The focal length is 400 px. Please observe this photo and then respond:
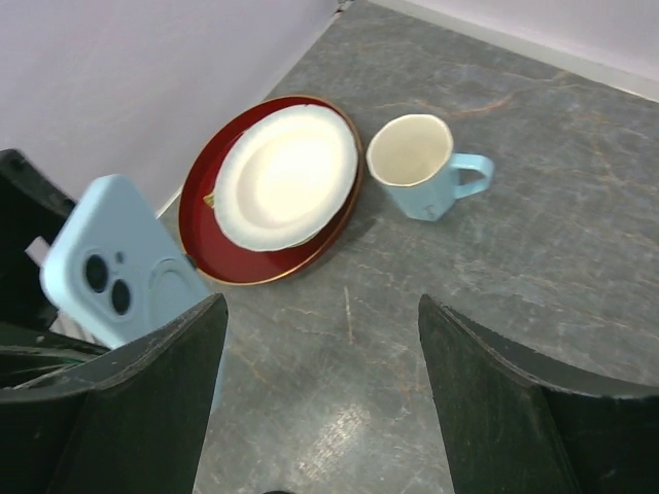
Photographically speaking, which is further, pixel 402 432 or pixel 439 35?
pixel 439 35

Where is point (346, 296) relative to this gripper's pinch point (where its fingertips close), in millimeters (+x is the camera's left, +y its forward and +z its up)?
(-25, 335, -38)

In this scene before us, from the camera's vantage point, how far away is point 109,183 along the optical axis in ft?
0.62

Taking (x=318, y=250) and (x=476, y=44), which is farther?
(x=476, y=44)

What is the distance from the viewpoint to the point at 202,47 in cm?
63.4

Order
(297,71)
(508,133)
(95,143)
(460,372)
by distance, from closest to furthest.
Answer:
1. (460,372)
2. (508,133)
3. (95,143)
4. (297,71)

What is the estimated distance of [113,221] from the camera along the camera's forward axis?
7.39 inches

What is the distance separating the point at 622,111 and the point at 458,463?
0.48 metres

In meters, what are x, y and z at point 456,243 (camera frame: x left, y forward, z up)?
(-0.145, 0.453, 0.005)

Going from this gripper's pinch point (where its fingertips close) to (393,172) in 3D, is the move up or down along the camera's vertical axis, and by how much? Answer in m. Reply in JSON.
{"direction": "up", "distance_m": 0.097}

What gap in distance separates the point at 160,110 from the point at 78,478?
2.236ft

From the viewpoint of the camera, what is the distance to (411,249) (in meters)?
0.47

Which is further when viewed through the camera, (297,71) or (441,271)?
(297,71)

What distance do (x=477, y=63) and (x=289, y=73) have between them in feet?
0.99

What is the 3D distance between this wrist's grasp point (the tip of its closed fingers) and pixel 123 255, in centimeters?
10.6

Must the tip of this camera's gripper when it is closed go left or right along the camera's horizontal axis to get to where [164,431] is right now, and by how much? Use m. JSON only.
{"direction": "left", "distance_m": 0.036}

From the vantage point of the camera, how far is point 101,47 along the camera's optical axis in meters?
0.55

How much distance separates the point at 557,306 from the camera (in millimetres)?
390

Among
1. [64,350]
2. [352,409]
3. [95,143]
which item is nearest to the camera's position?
[64,350]

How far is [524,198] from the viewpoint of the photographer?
1.446ft

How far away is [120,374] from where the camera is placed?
0.259ft

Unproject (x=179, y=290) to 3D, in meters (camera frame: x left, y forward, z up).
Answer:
(0.088, 0.239, -0.026)

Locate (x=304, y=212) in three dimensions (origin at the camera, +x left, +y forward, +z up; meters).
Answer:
(0.029, 0.504, 0.044)

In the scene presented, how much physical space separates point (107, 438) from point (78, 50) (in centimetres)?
62.7

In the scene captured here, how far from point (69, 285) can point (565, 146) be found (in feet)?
1.58

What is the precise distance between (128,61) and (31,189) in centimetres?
44.5

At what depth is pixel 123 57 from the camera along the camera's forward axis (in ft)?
1.88
